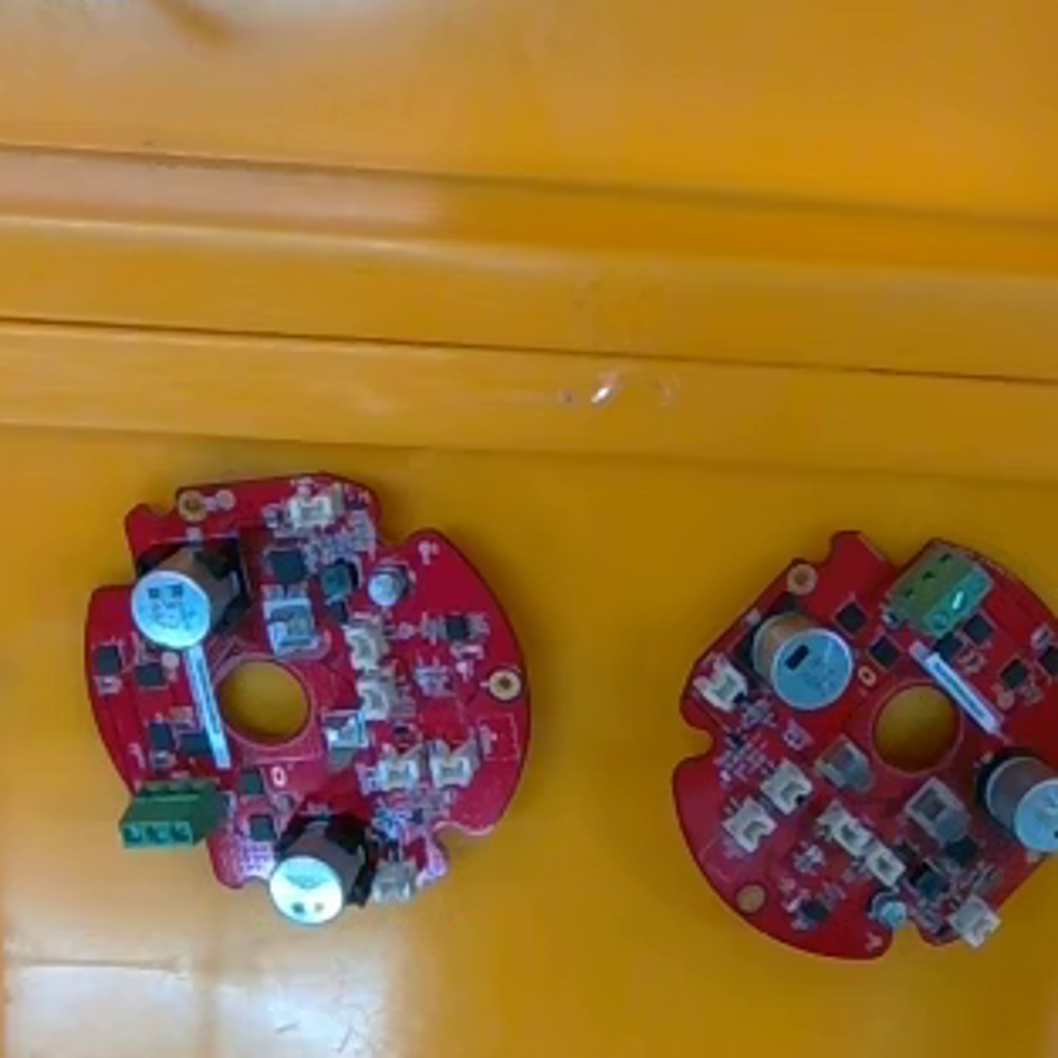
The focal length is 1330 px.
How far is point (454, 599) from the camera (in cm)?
25.6
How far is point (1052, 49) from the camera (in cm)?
24.3
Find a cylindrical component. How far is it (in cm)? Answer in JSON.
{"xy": [1032, 802], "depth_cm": 26.9}
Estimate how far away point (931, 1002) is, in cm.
31.0
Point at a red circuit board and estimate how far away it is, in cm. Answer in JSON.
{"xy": [796, 826], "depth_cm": 27.6}
